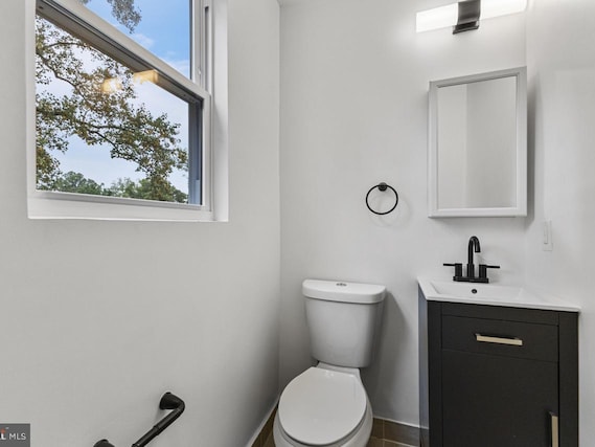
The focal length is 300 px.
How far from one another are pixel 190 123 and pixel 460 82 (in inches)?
52.2

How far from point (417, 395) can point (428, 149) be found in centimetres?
134

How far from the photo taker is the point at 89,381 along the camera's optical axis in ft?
2.24

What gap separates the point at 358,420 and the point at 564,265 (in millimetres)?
991

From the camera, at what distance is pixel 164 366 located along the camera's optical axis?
0.92 m

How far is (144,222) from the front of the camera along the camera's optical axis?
85cm

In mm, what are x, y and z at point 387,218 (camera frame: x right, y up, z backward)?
(508, 30, -1700)

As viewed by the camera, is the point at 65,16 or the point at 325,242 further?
the point at 325,242

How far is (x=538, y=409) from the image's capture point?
1130 mm

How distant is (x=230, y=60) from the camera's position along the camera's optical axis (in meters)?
1.33

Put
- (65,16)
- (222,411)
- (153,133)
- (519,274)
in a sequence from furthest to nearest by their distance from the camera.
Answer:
(519,274) > (222,411) > (153,133) > (65,16)

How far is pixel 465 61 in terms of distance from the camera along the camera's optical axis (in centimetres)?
158

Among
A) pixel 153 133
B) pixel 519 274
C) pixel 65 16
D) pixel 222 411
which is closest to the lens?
pixel 65 16

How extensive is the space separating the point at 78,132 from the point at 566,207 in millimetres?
1642

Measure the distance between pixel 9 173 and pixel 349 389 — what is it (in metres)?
1.40

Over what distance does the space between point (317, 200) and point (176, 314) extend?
1.10m

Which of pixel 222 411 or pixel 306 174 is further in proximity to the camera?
pixel 306 174

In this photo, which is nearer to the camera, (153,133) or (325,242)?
(153,133)

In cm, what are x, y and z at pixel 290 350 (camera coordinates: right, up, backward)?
(-5, -80, -189)

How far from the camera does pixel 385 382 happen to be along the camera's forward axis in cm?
172

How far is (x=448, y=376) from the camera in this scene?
1.23 metres

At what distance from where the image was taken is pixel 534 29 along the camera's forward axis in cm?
140

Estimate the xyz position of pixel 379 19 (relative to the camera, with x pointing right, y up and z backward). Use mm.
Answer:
(463, 1161, -1706)
